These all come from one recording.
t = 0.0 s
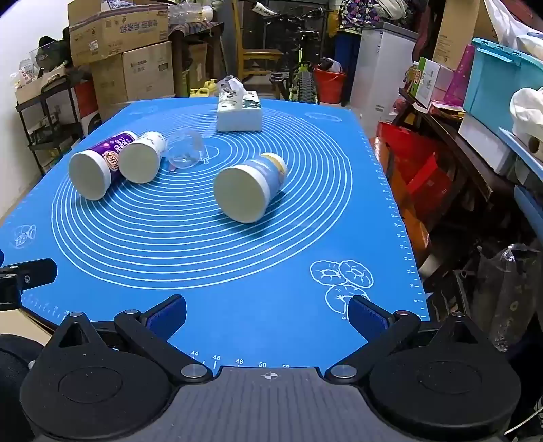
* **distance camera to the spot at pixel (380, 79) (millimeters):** 1145
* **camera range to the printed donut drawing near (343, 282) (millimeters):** 250
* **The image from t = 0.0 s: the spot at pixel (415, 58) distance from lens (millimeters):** 869
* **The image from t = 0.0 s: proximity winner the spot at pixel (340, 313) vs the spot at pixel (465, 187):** spot at pixel (340, 313)
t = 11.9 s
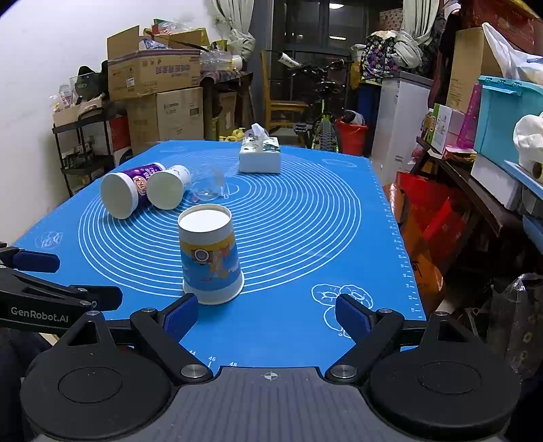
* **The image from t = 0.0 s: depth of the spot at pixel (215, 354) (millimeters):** 194
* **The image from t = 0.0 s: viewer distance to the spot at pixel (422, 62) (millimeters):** 757
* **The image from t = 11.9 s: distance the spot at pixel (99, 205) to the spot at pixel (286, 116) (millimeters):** 2755
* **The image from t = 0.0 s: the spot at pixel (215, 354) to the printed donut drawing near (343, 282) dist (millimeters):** 143
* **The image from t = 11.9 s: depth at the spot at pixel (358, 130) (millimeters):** 1940
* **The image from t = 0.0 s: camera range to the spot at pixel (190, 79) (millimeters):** 1391
